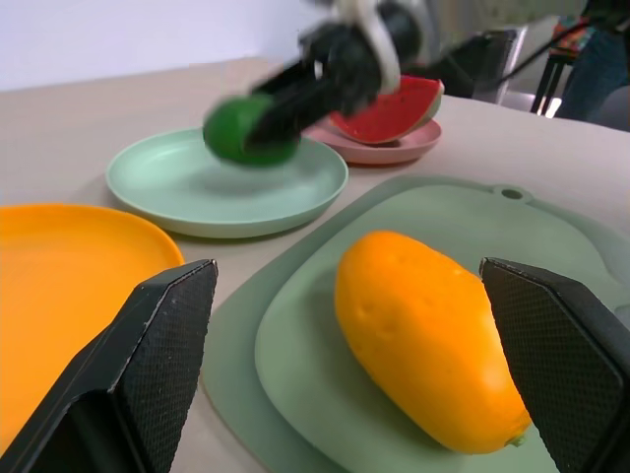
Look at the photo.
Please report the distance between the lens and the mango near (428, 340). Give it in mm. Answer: 135 mm.
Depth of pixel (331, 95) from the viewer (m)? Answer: 0.259 m.
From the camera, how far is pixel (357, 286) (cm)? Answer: 16.5 cm.
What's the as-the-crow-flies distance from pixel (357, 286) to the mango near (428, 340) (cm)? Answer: 4.0 cm.
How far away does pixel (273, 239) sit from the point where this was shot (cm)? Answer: 25.6 cm.
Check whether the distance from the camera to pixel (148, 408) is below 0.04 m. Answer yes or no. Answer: No.
